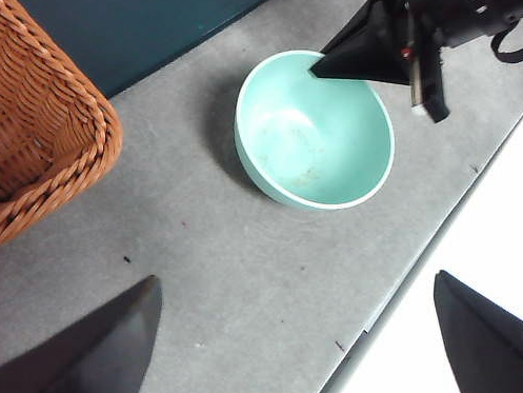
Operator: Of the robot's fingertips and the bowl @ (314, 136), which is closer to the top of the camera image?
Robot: the bowl @ (314, 136)
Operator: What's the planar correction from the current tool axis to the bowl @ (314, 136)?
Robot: right: 0.4 inches; down: 1.6 inches
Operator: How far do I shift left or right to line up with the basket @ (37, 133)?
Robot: left: 6.6 inches
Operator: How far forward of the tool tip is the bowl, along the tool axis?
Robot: 11.0 inches
